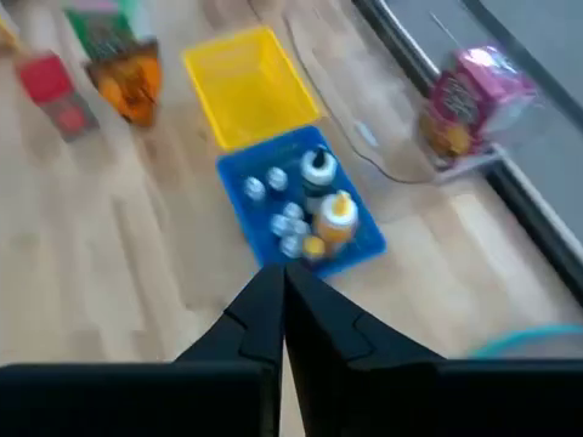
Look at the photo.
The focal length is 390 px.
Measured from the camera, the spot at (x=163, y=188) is 17.5 in away.
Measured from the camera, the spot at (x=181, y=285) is 15.8 in away.
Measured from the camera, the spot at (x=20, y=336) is 14.5 in away.
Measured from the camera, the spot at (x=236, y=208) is 14.9 in away.
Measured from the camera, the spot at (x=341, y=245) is 14.3 in away.
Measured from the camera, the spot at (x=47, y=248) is 16.0 in away.
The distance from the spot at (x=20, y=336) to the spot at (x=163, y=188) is 8.3 in.
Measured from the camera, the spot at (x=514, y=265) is 17.0 in away.
